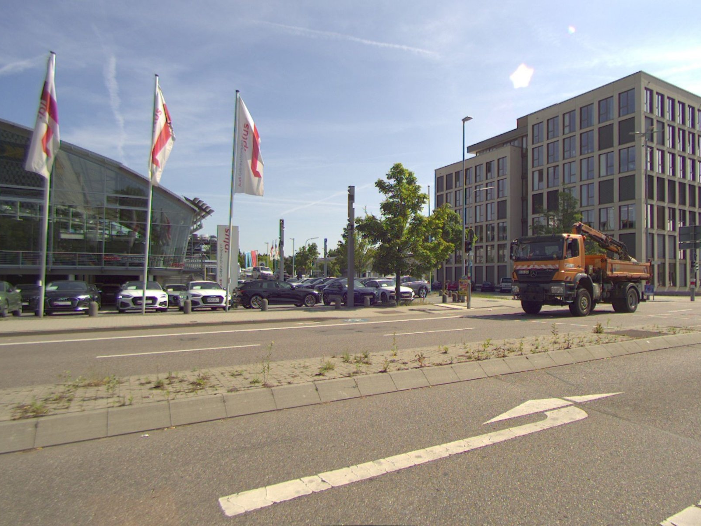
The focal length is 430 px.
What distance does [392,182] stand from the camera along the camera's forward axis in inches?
828

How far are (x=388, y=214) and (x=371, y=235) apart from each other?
1.46m

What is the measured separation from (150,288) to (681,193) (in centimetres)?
6679

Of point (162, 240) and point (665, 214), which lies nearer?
point (162, 240)

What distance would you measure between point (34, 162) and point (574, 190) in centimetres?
6164

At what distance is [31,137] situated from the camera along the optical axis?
14.7m

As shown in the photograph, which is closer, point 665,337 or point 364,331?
point 665,337

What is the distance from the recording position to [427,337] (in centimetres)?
931

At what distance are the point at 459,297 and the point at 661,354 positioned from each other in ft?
56.6

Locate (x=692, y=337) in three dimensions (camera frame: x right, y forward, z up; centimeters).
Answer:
(725, 879, -152)

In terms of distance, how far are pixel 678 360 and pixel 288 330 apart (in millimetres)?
8471

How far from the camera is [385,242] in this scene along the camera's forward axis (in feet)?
67.9

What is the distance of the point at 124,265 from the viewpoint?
3159 cm

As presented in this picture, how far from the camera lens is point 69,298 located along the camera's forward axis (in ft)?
55.1

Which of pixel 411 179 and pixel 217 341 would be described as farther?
pixel 411 179

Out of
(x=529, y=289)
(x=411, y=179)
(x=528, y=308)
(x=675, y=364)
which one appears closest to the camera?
(x=675, y=364)

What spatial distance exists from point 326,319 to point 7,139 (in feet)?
102

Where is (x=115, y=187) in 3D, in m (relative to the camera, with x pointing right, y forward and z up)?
(-20.71, 39.21, 6.37)

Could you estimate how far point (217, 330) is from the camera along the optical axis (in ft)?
37.9

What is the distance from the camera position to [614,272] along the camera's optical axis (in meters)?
17.6

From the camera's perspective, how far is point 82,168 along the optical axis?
35.4 metres

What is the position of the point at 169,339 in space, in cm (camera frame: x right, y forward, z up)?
(-404, 986, -165)

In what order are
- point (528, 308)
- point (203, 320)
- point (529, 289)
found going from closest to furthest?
point (203, 320) < point (529, 289) < point (528, 308)
